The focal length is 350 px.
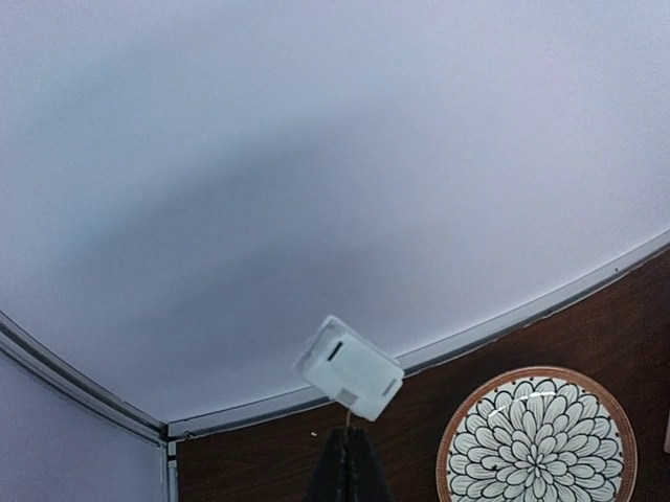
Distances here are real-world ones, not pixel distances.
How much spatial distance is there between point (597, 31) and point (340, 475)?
1.152 feet

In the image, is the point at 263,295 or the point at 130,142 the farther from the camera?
the point at 263,295

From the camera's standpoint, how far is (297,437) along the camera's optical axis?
38.1 cm

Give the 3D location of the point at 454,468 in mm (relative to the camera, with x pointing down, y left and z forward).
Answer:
(202, -108, 293)

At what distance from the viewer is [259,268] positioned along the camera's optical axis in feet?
0.964

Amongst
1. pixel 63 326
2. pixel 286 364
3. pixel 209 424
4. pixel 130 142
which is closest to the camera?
pixel 130 142

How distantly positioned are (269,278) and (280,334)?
0.080 m

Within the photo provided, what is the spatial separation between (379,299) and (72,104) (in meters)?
0.317

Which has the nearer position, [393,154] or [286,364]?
[393,154]

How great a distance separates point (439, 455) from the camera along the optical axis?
0.965 feet

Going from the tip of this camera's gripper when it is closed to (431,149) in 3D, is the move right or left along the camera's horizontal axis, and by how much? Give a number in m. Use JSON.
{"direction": "right", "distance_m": 0.066}

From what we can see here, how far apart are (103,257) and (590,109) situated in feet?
1.487

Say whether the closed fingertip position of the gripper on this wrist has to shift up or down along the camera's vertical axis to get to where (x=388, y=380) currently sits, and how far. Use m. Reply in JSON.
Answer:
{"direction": "up", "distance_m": 0.022}

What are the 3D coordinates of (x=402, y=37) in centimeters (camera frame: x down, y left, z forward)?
(-14.6, -3.7, 19.5)

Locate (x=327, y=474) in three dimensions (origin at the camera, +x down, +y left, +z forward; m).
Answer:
(0.047, 0.004, 0.068)

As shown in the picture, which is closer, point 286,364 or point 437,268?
point 437,268

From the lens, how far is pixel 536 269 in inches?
15.32

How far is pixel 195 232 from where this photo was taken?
25.6cm

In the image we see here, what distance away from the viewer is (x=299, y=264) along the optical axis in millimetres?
301

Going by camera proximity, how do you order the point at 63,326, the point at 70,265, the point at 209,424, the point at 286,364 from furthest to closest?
the point at 209,424 → the point at 286,364 → the point at 63,326 → the point at 70,265

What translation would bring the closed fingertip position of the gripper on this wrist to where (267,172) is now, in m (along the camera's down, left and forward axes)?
(-0.116, 0.055, 0.146)

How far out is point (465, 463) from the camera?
298 millimetres

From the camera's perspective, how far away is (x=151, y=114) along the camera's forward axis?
190 millimetres

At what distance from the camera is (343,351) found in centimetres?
8.8

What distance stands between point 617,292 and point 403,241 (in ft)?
1.089

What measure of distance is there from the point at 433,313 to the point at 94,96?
0.382m

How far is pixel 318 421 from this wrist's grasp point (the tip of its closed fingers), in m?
0.328
